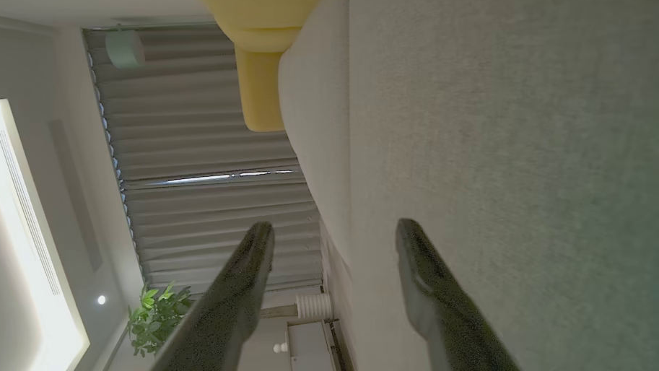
Operator: Estimate depth: the spot at pixel (551,268).
A. 7cm
B. 12cm
Robot: B. 12cm
Operator: I need to know: is the spot at pixel (175,99) nearer the camera than the spot at pixel (642,237) is?
A. No
B. Yes
Robot: A. No
Operator: Tell me the distance between the camera and the spot at pixel (464,89).
A. 16cm
B. 32cm
Robot: A. 16cm
Operator: Not the pixel distance, the real one: how far is the spot at pixel (624,348) from the spot at pixel (175,99)?
A. 384cm
B. 744cm
Robot: A. 384cm
Operator: What is the depth separation between the spot at pixel (624,348) and the spot at pixel (68,68), the farther of the two?
A. 315cm
B. 1412cm
C. 667cm
D. 149cm
Robot: A. 315cm
